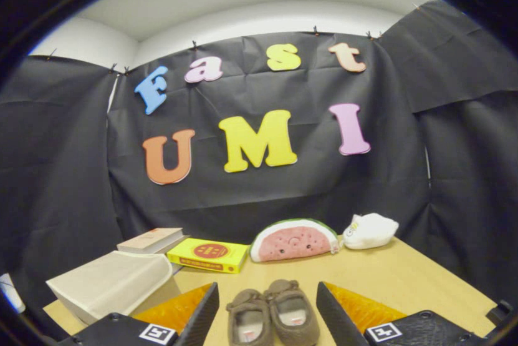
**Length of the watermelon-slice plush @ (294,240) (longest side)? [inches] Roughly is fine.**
My estimate is 11 in.

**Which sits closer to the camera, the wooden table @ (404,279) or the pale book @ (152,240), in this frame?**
Should be the wooden table.

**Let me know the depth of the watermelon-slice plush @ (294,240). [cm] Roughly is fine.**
I'd estimate 63 cm.

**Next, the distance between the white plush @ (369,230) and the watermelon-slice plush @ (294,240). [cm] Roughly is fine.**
Somewhere around 25 cm.

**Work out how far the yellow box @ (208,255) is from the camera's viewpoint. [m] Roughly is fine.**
It's about 0.62 m away.

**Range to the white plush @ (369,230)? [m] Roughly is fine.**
About 0.59 m.

